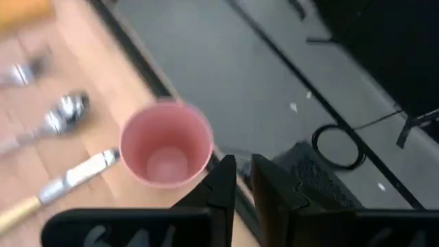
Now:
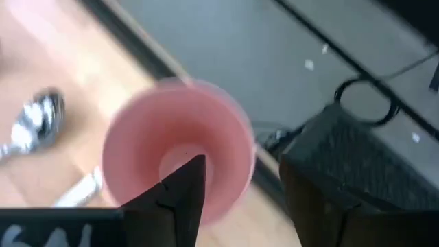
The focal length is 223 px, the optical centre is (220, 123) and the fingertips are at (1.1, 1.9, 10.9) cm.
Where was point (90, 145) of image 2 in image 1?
[99, 137]
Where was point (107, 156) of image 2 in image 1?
[122, 144]
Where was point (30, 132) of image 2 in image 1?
[62, 120]
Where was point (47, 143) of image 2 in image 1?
[69, 130]
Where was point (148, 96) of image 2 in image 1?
[150, 107]
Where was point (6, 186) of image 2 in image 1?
[33, 157]
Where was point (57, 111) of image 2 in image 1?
[85, 107]
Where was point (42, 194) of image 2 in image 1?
[59, 167]
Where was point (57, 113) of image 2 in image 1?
[86, 109]
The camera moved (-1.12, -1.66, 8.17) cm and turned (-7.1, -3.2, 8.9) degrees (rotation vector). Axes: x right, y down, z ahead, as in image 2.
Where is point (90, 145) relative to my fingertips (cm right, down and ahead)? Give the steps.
Same point in image 1: (99, 137)
Lens distortion: small
Without the rotation = (99, 137) rotated by (7.1, 3.2, -8.9) degrees = (117, 126)
Shift in x = 117 - 90 = 27 px
Pixels from centre = 117 - 220 = -103 px
Depth = (focal length * move right - pixels from centre * move ahead) / shift = (223 * (-1.12) - (-103) * 8.17) / 27 = (-249.76 - (-841.51)) / 27 = 591.75 / 27 = 21.9 cm
Right of the camera = (x - centre x) * depth / focal length = (90 - 220) * 21.9 / 223 = -12.8 cm
Down from the camera = (y - centre y) * depth / focal length = (145 - 123) * 21.9 / 223 = 2.2 cm
From the fingertips = (right, down, depth) - fingertips = (-12.8, 2.2, 21.9) - (1.1, 1.9, 10.9) = (-13.9, 0.3, 11.0) cm
Between the fingers? no
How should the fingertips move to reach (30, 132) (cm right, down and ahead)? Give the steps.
Same point in image 1: (62, 120)
Lens distortion: small
Without the rotation = (62, 120) rotated by (7.1, 3.2, -8.9) degrees = (79, 116)
Shift in x = 79 - 30 = 49 px
Pixels from centre = 79 - 220 = -141 px
Depth = (focal length * move right - pixels from centre * move ahead) / shift = (223 * (-1.12) - (-141) * 8.17) / 49 = (-249.76 - (-1151.97)) / 49 = 902.21 / 49 = 18.4 cm
Right of the camera ≈ -15.9 cm
Down from the camera ≈ 0.8 cm
From the fingertips = (right, down, depth) - fingertips = (-15.9, 0.8, 18.4) - (1.1, 1.9, 10.9) = (-17.0, -1.1, 7.5) cm
Between the fingers? no
